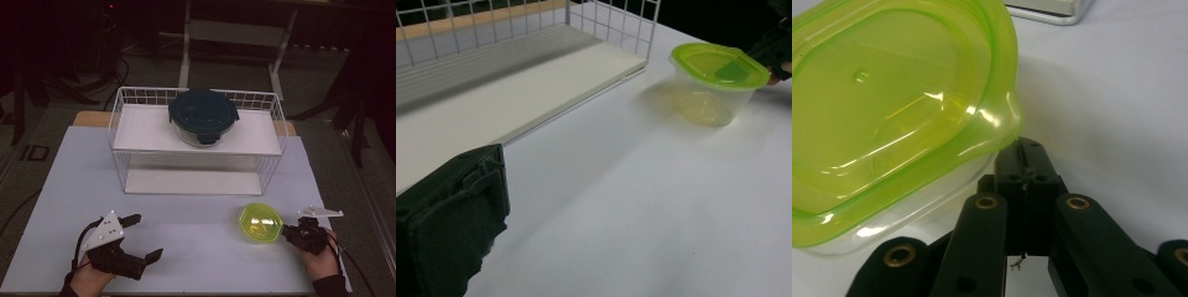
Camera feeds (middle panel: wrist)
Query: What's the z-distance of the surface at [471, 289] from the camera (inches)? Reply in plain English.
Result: From the viewpoint of this photo, the surface at [471, 289] is 7.3 in away.
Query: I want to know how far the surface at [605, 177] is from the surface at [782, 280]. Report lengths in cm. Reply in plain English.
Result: A string stretched from the surface at [605, 177] to the surface at [782, 280] would measure 15.3 cm.
